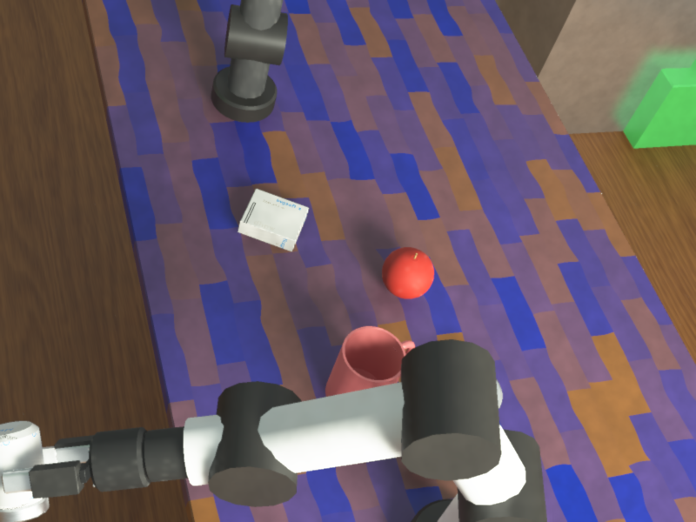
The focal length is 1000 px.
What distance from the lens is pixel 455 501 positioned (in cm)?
110.9

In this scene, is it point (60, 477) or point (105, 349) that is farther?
point (105, 349)

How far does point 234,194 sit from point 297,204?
9.7 cm

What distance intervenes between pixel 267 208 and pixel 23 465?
21.62 inches

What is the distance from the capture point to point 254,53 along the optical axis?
148.6 centimetres

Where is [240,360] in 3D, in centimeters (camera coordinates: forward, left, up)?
(131.4, 14.1, -13.1)

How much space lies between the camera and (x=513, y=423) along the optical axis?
135.2 cm

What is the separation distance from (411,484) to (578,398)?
0.969 ft

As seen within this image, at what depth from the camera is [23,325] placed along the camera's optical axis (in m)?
2.011

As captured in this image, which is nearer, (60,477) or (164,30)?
(60,477)

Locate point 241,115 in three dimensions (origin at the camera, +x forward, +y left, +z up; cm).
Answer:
(156.6, 16.7, 22.8)

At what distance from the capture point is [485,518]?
1012mm

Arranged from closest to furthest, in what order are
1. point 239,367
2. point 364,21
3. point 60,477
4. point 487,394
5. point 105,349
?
point 487,394, point 60,477, point 239,367, point 364,21, point 105,349

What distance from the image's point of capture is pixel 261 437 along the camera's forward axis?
101.3 centimetres

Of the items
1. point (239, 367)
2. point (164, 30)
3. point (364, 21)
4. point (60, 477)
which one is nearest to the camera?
point (60, 477)

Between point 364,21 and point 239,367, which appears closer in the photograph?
point 239,367

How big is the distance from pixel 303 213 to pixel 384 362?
0.905 feet

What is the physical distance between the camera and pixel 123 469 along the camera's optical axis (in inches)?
40.56

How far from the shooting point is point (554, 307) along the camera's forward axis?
149.5cm

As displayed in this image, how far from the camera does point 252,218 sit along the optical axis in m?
1.433

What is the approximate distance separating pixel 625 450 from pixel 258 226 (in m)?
0.595

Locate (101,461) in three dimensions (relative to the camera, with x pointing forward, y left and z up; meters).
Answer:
(1.031, 0.254, -0.206)

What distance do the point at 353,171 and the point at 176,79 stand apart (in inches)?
12.76
